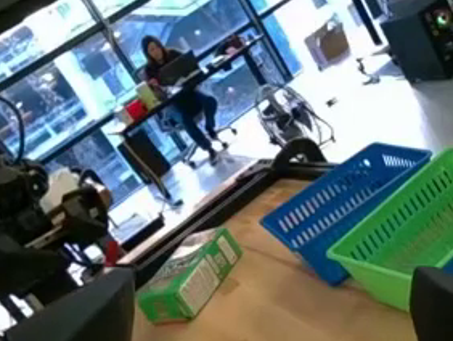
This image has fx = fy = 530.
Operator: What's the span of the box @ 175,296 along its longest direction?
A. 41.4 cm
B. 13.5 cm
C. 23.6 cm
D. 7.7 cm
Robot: B
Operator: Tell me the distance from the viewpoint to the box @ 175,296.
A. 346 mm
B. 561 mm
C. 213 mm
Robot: B
